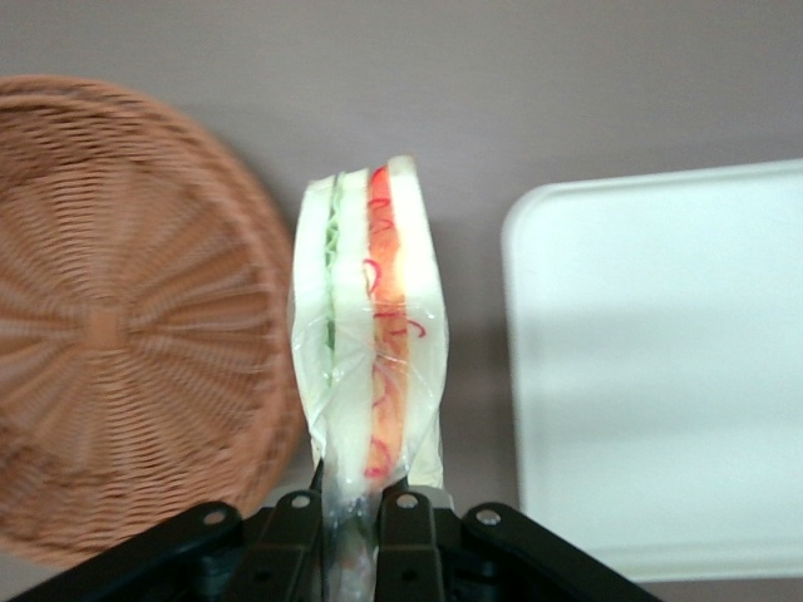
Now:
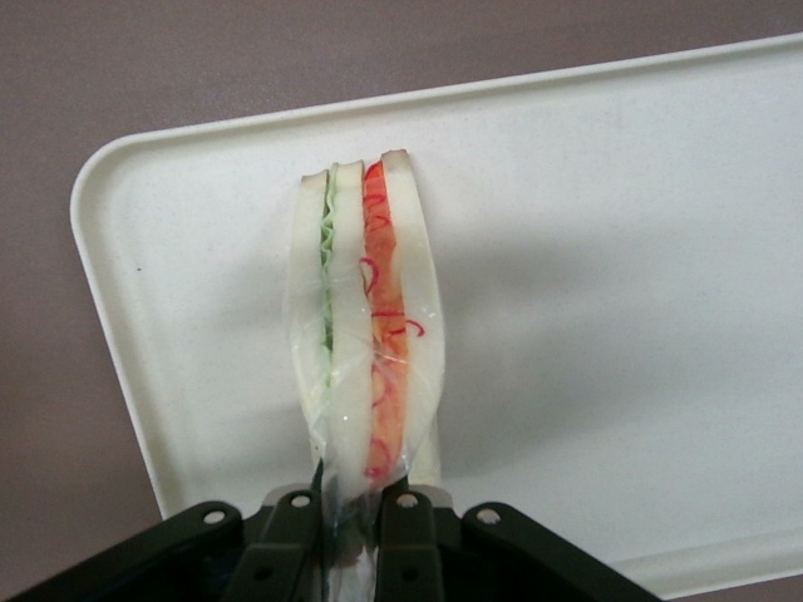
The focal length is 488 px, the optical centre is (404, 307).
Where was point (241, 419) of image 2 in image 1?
[577, 380]
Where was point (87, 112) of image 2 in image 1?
[516, 165]
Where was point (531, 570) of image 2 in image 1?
on the gripper
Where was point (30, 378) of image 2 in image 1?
hidden
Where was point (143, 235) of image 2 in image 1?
[538, 245]
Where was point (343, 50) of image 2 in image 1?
[689, 134]
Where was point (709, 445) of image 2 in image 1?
out of view
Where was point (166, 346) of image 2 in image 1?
[537, 322]
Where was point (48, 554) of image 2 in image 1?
hidden
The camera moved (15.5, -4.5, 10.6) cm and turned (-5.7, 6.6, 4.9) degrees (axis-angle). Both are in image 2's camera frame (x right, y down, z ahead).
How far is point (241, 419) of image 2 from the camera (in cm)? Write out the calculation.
Same point in image 1: (577, 380)
Lens distortion: small
Corrected for the turn = (577, 380) rotated by (5.7, -6.6, -4.9) degrees = (518, 317)
Disparity in x = 518 - 241 = 277 px
Pixels from centre = 518 - 404 = 114 px
Depth = (focal length · move right - pixels from centre · move ahead) / disparity = (488 · 15.5 - 114 · 10.6) / 277 = (7564 - 1208.4) / 277 = 6355.6 / 277 = 22.9 cm
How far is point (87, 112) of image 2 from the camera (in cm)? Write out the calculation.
Same point in image 1: (516, 165)
Lens distortion: small
Corrected for the turn = (516, 165) rotated by (5.7, -6.6, -4.9) degrees = (446, 107)
Disparity in x = 446 - 87 = 359 px
Pixels from centre = 446 - 404 = 42 px
Depth = (focal length · move right - pixels from centre · move ahead) / disparity = (488 · 15.5 - 42 · 10.6) / 359 = (7564 - 445.2) / 359 = 7118.8 / 359 = 19.8 cm
